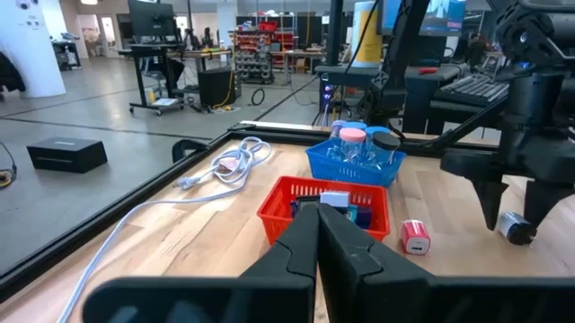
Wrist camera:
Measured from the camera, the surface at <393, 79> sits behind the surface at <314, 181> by 174mm.
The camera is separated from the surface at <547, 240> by 392mm.
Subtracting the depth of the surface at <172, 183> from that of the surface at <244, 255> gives -172mm.
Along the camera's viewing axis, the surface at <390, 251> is 68mm out.
